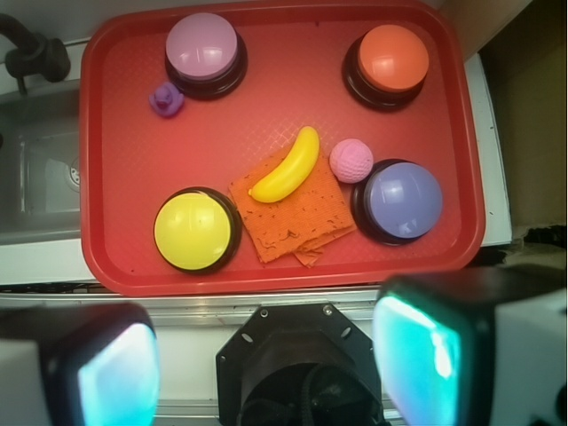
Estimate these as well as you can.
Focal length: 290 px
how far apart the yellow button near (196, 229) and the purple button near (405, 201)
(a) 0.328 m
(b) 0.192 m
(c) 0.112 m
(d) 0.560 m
(b)
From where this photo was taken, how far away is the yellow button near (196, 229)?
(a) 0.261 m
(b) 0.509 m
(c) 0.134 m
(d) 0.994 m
(a)
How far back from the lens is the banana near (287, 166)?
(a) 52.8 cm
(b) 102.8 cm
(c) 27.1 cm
(c)
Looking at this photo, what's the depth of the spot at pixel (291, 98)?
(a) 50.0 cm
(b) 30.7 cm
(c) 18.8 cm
(b)
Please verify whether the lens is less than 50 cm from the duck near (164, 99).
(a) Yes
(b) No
(a)
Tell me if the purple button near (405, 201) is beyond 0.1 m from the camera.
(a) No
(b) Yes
(b)
